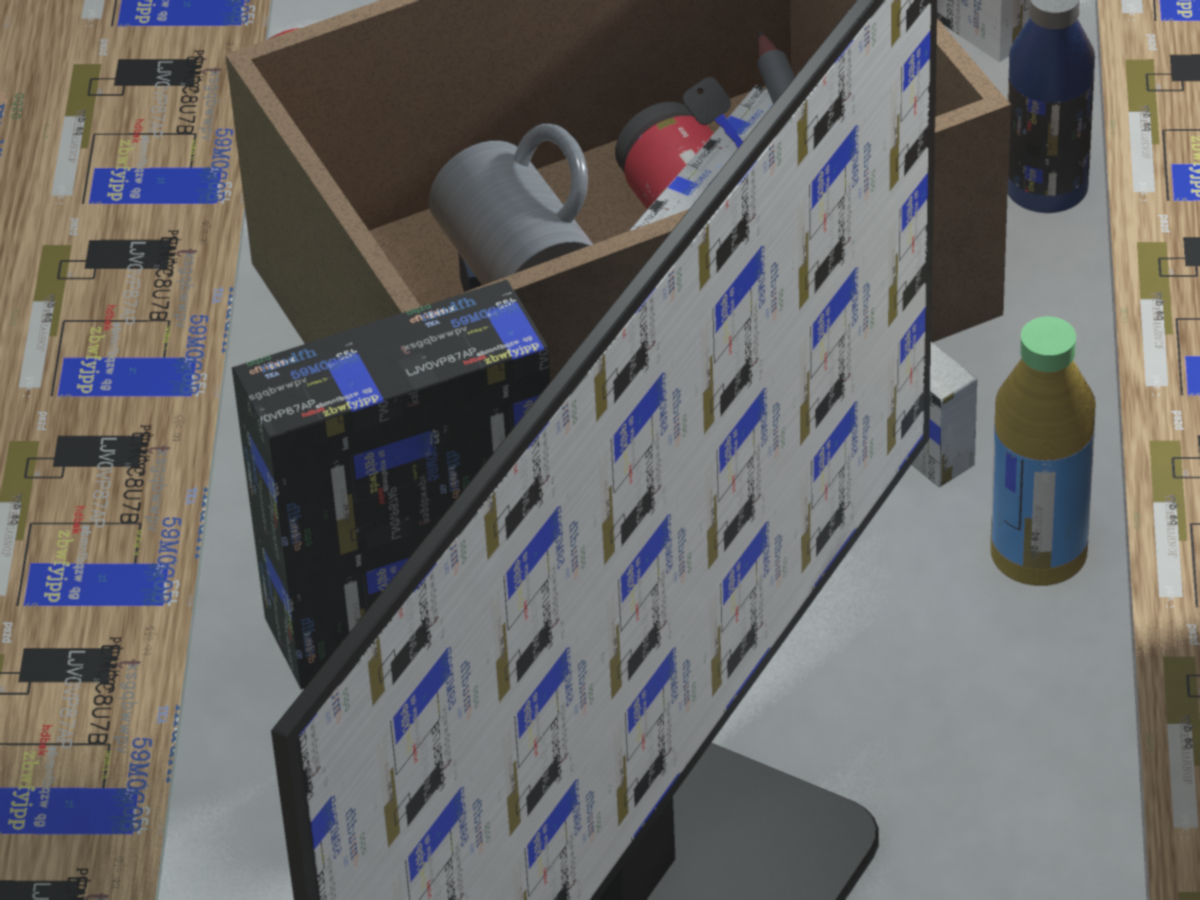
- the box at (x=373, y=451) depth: 253 cm
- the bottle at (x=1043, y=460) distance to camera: 259 cm
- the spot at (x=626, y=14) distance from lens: 287 cm
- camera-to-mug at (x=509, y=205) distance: 275 cm
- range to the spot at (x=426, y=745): 214 cm
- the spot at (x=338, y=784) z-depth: 207 cm
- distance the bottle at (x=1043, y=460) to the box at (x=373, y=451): 37 cm
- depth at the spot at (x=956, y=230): 275 cm
